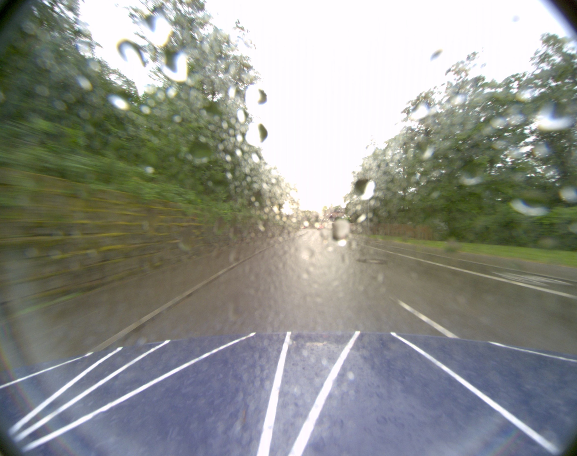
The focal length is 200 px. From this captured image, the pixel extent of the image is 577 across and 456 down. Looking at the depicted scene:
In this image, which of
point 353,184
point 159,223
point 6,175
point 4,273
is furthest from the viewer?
point 353,184

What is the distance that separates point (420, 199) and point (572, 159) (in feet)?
60.3

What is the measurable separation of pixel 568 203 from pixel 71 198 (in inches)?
1621

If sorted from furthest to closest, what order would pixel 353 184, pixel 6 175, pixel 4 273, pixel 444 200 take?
pixel 353 184 → pixel 444 200 → pixel 6 175 → pixel 4 273

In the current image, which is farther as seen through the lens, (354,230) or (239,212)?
(354,230)

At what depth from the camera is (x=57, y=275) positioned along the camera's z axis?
14.0ft

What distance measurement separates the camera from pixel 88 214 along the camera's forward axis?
17.9 ft

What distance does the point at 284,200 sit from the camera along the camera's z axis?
6056 cm

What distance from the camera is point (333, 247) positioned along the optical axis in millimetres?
17431

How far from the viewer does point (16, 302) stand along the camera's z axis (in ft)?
11.9

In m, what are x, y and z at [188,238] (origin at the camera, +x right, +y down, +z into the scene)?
(-4.75, 0.40, 9.56)

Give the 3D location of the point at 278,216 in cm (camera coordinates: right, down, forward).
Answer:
(-182, -226, 3362)

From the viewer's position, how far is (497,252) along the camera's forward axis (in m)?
11.2

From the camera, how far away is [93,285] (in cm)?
490

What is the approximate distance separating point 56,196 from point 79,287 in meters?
2.28

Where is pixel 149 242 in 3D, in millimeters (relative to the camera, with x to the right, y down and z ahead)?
(-4856, 421, 7030)

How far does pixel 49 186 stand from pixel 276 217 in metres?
29.1

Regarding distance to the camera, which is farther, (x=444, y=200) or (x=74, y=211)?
(x=444, y=200)

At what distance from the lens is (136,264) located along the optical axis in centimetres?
626

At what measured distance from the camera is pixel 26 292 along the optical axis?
3.72 m

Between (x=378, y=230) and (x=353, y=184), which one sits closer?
(x=378, y=230)

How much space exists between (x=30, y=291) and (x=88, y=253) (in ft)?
4.35

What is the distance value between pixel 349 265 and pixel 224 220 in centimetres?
875
